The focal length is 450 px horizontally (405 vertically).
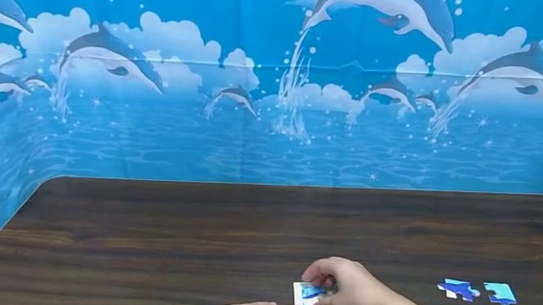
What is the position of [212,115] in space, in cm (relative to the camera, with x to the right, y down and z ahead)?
(-9.1, -6.5, 69.4)

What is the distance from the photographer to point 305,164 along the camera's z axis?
74.4 cm

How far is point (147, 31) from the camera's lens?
0.616m

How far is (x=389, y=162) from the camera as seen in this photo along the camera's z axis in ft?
2.375

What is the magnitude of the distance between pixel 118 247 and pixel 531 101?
0.631 meters

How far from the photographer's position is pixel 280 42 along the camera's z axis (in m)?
0.607

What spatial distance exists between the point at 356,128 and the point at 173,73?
11.43 inches

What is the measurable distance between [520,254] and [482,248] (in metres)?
0.049

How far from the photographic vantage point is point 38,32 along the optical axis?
0.638m

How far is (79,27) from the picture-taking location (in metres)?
0.623

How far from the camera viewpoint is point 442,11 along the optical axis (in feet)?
1.838

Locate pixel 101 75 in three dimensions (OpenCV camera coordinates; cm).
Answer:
(-25.6, -12.9, 66.8)

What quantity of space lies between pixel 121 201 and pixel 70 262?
17.8 centimetres

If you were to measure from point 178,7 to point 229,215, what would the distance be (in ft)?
1.165

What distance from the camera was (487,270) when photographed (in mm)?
603

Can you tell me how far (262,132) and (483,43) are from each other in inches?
13.42

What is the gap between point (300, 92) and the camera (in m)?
0.658

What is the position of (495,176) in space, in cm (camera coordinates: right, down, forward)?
(36.1, 4.3, 72.7)
